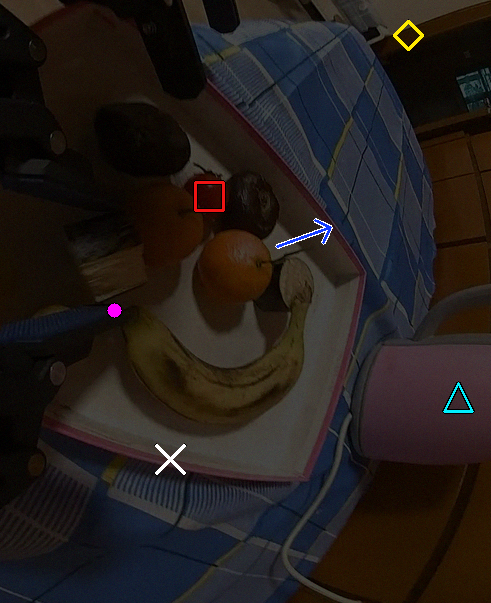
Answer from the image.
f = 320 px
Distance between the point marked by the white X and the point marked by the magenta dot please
7.8 centimeters

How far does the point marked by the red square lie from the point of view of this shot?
15.5 centimeters

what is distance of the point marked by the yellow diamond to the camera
146.3 centimeters

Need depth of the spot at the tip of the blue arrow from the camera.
23.5 centimeters

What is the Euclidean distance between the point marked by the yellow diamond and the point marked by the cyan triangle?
254.2 centimeters

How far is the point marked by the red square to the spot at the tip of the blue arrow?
11.7 centimeters

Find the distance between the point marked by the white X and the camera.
13.3 centimeters

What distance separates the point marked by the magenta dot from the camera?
10.4 centimeters

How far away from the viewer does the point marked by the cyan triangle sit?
23.9 centimeters

